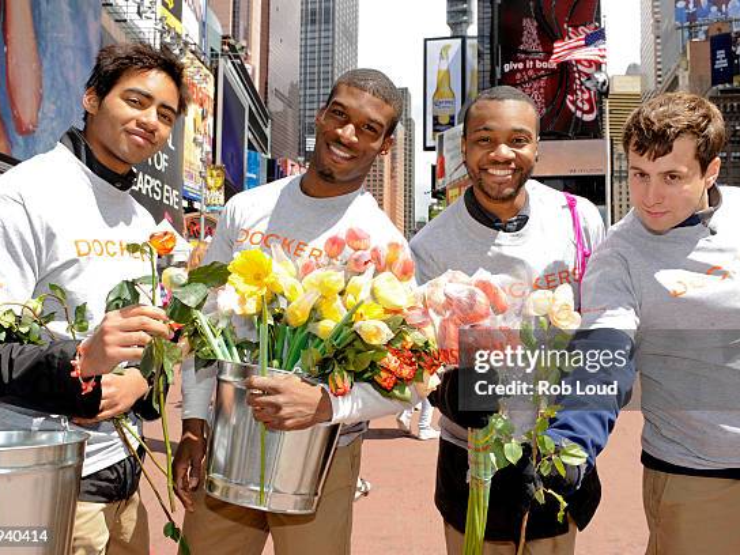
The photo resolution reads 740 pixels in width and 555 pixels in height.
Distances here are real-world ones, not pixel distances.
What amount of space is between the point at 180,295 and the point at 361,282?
368 mm

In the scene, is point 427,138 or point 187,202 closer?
point 187,202

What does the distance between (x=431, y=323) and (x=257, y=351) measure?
0.39 meters

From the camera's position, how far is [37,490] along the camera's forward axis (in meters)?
1.26

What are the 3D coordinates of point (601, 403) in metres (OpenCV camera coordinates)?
(0.51, 0.28, 1.56)

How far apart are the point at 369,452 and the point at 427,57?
141ft

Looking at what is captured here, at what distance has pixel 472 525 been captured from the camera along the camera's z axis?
1.42m

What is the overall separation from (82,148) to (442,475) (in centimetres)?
151

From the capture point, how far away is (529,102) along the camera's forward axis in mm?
2371

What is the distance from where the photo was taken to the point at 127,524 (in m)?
2.13

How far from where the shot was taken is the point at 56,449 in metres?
1.29

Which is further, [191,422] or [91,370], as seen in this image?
[191,422]

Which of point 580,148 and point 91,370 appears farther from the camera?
point 580,148

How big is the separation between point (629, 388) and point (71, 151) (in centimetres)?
171

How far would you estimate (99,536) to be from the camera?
2000 millimetres

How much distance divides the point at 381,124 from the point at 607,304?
3.17 ft

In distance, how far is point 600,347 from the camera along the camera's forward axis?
5.45 ft

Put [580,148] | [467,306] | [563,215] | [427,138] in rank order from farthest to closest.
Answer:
[427,138] > [580,148] > [563,215] > [467,306]

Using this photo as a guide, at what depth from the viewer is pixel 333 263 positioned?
161 cm

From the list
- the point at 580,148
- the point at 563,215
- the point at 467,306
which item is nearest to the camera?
the point at 467,306

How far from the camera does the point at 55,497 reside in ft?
4.24

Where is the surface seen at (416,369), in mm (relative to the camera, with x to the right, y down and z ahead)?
(100, 195, 1505)

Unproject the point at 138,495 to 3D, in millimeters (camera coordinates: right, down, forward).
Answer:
(-722, 680, 2223)
